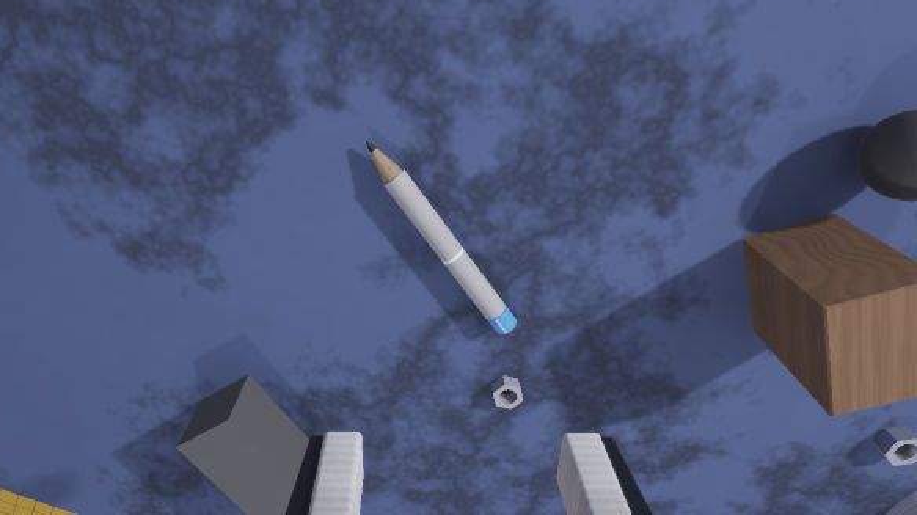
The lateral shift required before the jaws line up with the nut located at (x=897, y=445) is 0.22 meters right.
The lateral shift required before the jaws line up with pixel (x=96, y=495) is 0.18 meters left.
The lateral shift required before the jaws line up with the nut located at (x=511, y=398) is 0.04 meters right.
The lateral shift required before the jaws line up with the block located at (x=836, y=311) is 0.13 meters right.
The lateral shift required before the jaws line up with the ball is 0.15 meters right.
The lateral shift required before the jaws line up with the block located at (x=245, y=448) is 0.08 meters left.
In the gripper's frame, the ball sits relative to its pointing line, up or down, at 0.04 meters up.
